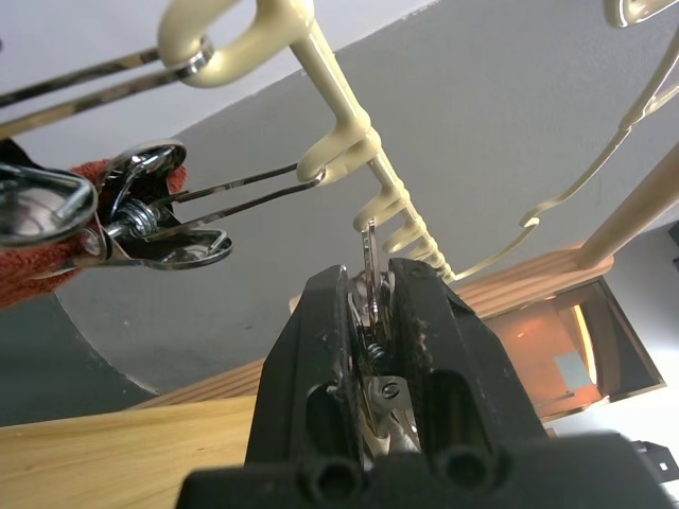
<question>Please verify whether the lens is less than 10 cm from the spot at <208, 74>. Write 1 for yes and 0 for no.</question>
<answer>1</answer>
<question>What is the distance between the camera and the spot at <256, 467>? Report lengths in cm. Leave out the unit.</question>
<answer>5.5</answer>
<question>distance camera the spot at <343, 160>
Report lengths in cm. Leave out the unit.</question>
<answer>11.1</answer>
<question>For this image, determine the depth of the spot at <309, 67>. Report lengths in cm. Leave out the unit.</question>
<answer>8.7</answer>
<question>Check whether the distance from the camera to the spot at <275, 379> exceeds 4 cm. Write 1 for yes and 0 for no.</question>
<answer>1</answer>
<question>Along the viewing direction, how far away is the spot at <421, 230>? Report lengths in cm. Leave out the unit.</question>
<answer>18.2</answer>
